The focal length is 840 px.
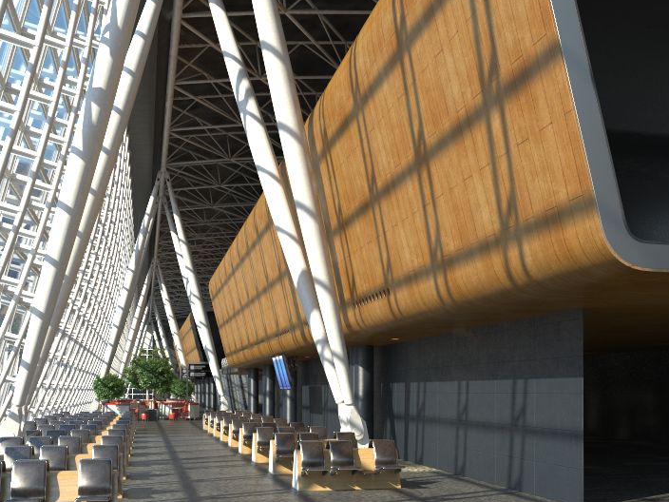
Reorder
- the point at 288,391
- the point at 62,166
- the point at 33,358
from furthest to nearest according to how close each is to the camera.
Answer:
the point at 288,391 → the point at 62,166 → the point at 33,358

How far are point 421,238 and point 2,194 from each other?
10.2 metres

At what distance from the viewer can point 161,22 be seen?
1183 inches

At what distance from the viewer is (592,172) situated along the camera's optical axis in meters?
8.84

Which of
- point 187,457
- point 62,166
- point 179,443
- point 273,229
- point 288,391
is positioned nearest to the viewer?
point 62,166

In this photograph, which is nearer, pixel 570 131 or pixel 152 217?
pixel 570 131

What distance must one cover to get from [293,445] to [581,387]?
7175 mm

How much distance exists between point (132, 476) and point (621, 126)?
11758mm

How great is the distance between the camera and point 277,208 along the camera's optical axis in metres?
21.7

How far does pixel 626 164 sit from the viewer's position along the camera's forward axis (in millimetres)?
18095

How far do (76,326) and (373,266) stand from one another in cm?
2919

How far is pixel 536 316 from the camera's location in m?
14.0

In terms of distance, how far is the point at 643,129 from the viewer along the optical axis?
15.9 meters

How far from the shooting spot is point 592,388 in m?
32.0

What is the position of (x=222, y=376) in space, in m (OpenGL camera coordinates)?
(-8.42, -9.37, -62.75)

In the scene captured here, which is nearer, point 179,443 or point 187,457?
point 187,457

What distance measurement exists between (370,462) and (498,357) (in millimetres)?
3114

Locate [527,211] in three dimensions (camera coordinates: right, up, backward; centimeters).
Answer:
(233, 47, -1020)

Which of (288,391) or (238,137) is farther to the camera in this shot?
(238,137)

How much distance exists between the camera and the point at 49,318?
18.0 meters

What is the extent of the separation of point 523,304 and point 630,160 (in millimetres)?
7050

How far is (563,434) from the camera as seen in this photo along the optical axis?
12838 mm

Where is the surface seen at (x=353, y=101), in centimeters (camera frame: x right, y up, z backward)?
(35, 268, -1587)
